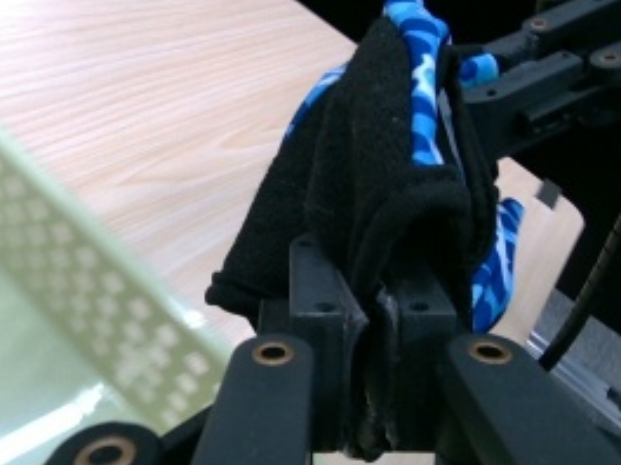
Question: hey which is further back, the cloth at (x=386, y=174) or the point at (x=149, y=118)
Answer in a sentence.
Answer: I'd go with the point at (x=149, y=118).

Question: Range to the point at (x=264, y=83)? Tell me briefly.
Answer: Approximately 45.6 centimeters.

Question: Could you tell me how far apart the point at (x=8, y=92) and the cloth at (x=386, y=174) really are? Tell me briefly.
Answer: About 33.6 centimeters, straight-line.

Question: Give the depth of the point at (x=41, y=120) relative to the camera. Tell me briefly.
Answer: Around 32.7 centimeters.

Question: Camera distance of the point at (x=398, y=158)? Tell me briefly.
Answer: 8.6 centimeters, roughly.

Question: How far from the camera would you say the point at (x=8, y=92) is? Tell me briefly.
Answer: Estimated at 33.3 centimeters.

Question: Let me know the depth of the point at (x=147, y=99). Tell me briefly.
Answer: Roughly 38.1 centimeters from the viewpoint.

Question: Can you tell how far the point at (x=339, y=163) is from the camera? Answer in a sentence.
Answer: I'd say 9.6 centimeters.

